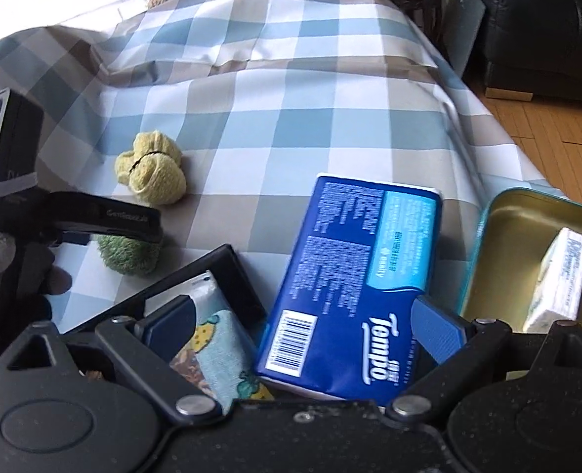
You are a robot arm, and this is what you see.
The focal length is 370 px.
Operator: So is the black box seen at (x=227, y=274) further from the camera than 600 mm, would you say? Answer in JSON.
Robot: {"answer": false}
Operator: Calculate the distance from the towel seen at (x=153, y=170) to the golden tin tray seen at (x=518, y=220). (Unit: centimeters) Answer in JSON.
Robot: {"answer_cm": 34.5}
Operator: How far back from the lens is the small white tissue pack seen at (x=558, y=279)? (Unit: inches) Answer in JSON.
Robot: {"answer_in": 8.2}
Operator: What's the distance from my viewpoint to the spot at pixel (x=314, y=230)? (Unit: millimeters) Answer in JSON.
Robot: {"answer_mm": 253}
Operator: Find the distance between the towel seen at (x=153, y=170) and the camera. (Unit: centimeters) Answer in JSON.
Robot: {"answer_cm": 33.6}
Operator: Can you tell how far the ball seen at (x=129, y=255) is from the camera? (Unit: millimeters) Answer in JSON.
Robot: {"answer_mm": 301}
